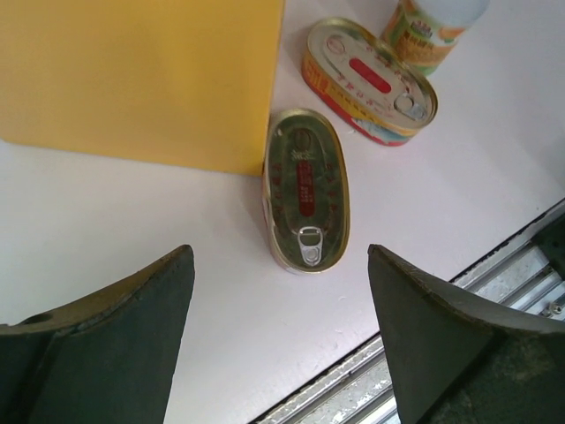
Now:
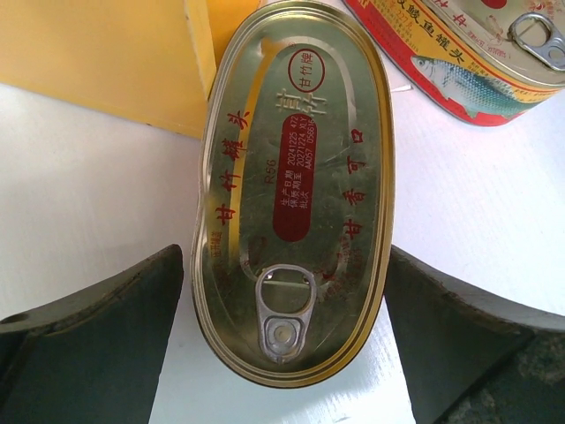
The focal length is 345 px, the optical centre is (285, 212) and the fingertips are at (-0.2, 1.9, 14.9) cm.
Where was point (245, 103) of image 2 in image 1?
[278, 159]
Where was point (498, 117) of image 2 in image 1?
[398, 142]
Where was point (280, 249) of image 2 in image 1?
[304, 220]
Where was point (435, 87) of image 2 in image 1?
[366, 131]
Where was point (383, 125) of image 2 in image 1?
[340, 160]
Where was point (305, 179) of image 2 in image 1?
[309, 189]
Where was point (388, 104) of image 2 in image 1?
[341, 150]
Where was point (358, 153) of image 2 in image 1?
[331, 174]
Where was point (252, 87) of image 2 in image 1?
[280, 151]
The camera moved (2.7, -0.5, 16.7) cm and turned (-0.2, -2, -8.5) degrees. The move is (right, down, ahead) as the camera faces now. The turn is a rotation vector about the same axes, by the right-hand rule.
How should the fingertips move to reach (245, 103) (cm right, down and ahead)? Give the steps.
Match in image 1: (278, 159)
Lens distortion: small
Without the rotation = (278, 159) rotated by (0.2, 2, 8.5) degrees = (298, 158)
Parallax in y = 158 − 103 = 55 px
Pixels from centre = 158 − 212 = -54 px
Depth = (focal length × move down − pixels from centre × move ahead) / parallax = (345 × (-0.5) − (-54) × 16.7) / 55 = (-172.5 − (-901.8)) / 55 = 729.3 / 55 = 13.3 cm
Right of the camera = (x − centre x) × depth / focal length = (245 − 285) × 13.3 / 345 = -1.5 cm
Down from the camera = (y − centre y) × depth / focal length = (103 − 212) × 13.3 / 345 = -4.2 cm
From the fingertips = (right, down, depth) − fingertips = (-1.5, -4.2, 13.3) − (-0.2, 1.9, 14.9) = (-1.3, -6.1, -1.6) cm
Is that point where the fingertips would close? no
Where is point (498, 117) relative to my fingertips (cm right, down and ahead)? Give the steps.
Match in image 1: (398, 142)
Lens distortion: small
Without the rotation = (398, 142) rotated by (0.2, 2, 8.5) degrees = (421, 158)
Parallax in x = 421 − 498 = -77 px
Pixels from centre = 421 − 285 = 136 px
Depth = (focal length × move right − pixels from centre × move ahead) / parallax = (345 × 2.7 − 136 × 16.7) / (-77) = (931.5 − 2271.2) / (-77) = -1339.7 / (-77) = 17.4 cm
Right of the camera ≈ 10.9 cm
Down from the camera ≈ -4.8 cm
From the fingertips = (right, down, depth) − fingertips = (10.9, -4.8, 17.4) − (-0.2, 1.9, 14.9) = (11.1, -6.7, 2.5) cm
Is that point where the fingertips would close? no
